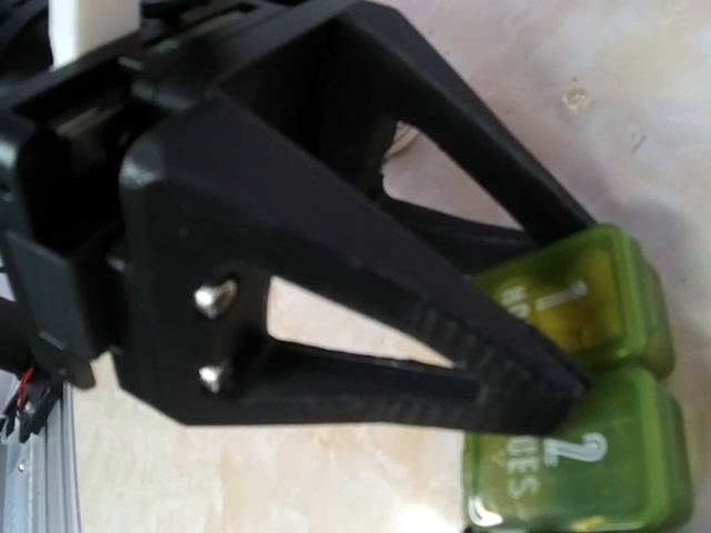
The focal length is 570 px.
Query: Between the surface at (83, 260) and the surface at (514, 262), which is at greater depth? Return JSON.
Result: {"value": "surface at (514, 262)"}
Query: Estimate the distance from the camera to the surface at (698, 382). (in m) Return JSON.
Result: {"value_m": 0.103}
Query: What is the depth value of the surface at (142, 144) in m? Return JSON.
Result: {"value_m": 0.072}
